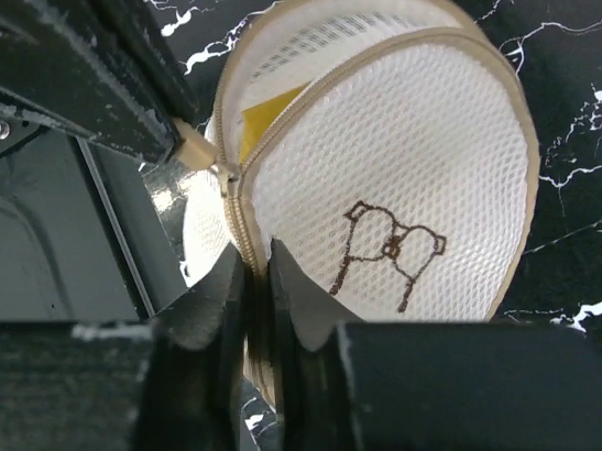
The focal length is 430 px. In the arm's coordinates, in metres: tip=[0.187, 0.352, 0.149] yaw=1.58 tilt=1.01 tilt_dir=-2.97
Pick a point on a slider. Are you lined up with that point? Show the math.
Slider: at (223, 174)
Spot straight below the gripper: (311, 245)
Error right in the image ~ 0.000 m
Error up in the image ~ 0.020 m
Image right, in the arm's axes = (cos(yaw), sin(yaw)) = (cos(1.58), sin(1.58)) = (-0.009, 1.000)
Image up, in the arm's axes = (-sin(yaw), cos(yaw)) = (-1.000, -0.009)
Move = error right * image right + error up * image up = 0.000 * (-0.009, 1.000) + 0.020 * (-1.000, -0.009) = (-0.020, 0.000) m
New position = tip + move = (0.187, 0.352) + (-0.020, 0.000) = (0.167, 0.352) m
Distance to move = sqrt((-0.020)**2 + 0.000**2) = 0.02000 m
Lined up (within 0.02 m)? 0.02000 >= 0.02, so no
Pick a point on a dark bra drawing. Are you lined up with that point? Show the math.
Dark bra drawing: at (390, 248)
Spot straight below the gripper: (311, 245)
Error right in the image ~ 0.045 m
Error up in the image ~ -0.001 m
Image right, in the arm's axes = (cos(yaw), sin(yaw)) = (cos(1.58), sin(1.58)) = (-0.009, 1.000)
Image up, in the arm's axes = (-sin(yaw), cos(yaw)) = (-1.000, -0.009)
Move = error right * image right + error up * image up = 0.045 * (-0.009, 1.000) + (-0.001) * (-1.000, -0.009) = (0.001, 0.045) m
New position = tip + move = (0.187, 0.352) + (0.001, 0.045) = (0.188, 0.397) m
Distance to move = sqrt(0.001**2 + 0.045**2) = 0.045 m
Lined up (within 0.02 m)? 0.045 >= 0.02, so no
